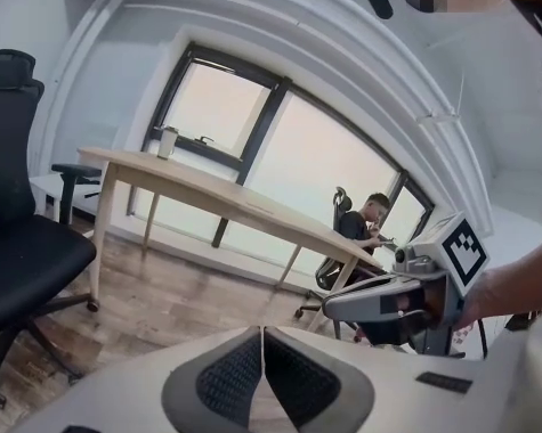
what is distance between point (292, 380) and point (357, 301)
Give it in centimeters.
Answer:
Around 10.4cm, point to point.
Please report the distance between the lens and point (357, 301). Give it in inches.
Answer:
5.6in, roughly.
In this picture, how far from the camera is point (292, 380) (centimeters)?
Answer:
Around 6.7cm.
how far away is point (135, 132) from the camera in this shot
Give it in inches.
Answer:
I'd say 42.5in.
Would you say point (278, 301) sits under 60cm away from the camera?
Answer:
no
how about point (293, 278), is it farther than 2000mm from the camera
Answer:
no
